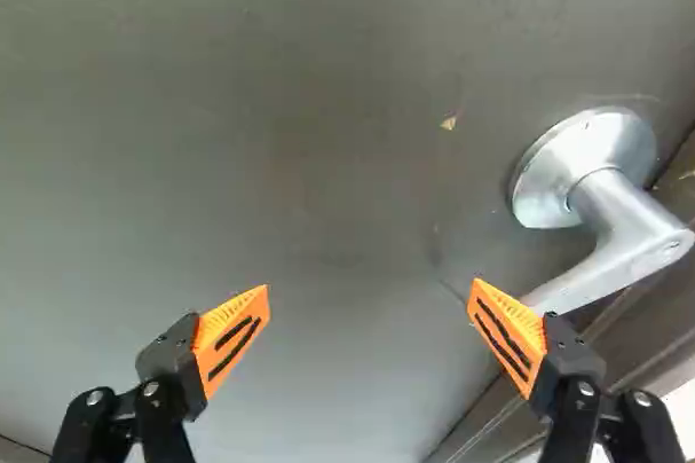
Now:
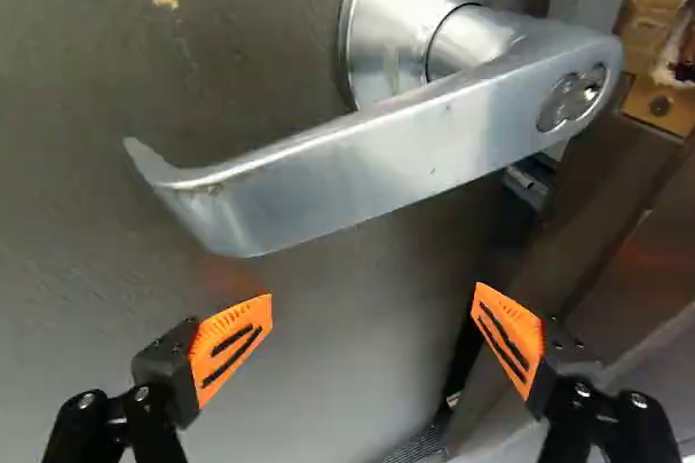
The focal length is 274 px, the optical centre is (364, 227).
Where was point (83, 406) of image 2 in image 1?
on the gripper
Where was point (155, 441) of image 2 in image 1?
on the gripper
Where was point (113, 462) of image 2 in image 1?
on the gripper
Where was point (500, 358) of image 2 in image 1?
on the gripper
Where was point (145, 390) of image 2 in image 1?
on the gripper
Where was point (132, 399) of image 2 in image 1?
on the gripper
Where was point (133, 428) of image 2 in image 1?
on the gripper
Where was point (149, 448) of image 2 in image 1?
on the gripper
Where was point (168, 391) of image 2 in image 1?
on the gripper
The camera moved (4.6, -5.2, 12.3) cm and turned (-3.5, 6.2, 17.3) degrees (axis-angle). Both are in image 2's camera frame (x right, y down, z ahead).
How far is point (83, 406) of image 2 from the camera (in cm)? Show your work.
In image 1: it moves with the camera, so can't triangulate
Estimated depth ≈ 9.4 cm
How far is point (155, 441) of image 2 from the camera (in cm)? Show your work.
In image 1: it moves with the camera, so can't triangulate
Estimated depth ≈ 8.5 cm
